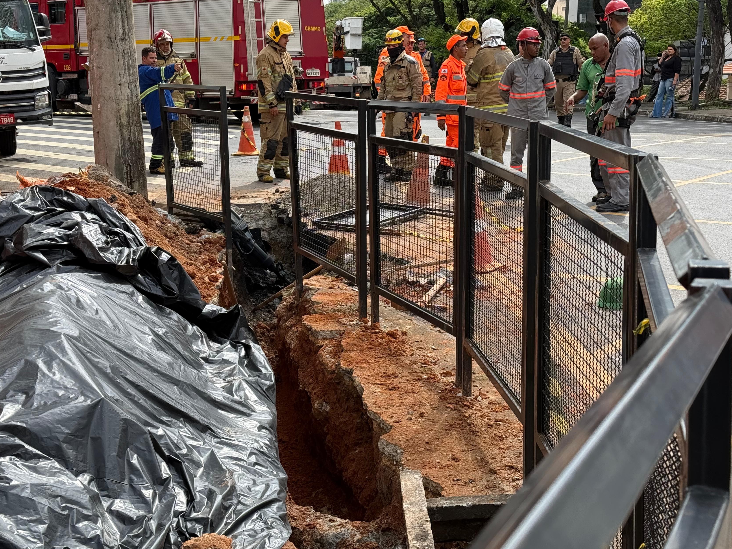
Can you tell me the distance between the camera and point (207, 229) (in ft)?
27.9

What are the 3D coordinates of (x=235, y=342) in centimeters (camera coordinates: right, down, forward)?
(-73, 39, 494)

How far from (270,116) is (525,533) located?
11196mm

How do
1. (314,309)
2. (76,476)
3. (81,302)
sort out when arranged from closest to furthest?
(76,476) < (81,302) < (314,309)

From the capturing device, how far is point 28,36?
1429 cm

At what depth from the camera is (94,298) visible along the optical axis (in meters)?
4.24

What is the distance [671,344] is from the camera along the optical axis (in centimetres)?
88

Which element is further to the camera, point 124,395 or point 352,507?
point 352,507

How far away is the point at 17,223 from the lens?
15.9 feet

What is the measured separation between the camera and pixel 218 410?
3952mm

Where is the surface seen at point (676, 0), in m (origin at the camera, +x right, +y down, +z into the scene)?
(12.54, -11.05, 35.60)

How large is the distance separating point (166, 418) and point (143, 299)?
133cm

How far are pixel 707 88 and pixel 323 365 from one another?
2326cm

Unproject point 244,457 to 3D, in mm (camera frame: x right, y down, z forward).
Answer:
(-496, 749, 3579)

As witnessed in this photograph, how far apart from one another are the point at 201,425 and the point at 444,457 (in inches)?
43.0

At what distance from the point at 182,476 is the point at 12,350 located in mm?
904

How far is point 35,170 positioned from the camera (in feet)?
40.6

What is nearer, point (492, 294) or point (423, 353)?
point (492, 294)

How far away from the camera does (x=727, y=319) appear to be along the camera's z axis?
104cm

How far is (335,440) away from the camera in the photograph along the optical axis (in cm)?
509

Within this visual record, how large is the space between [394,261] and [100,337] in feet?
7.04

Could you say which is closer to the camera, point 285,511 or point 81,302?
point 285,511

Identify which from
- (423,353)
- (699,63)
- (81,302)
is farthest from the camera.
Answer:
(699,63)
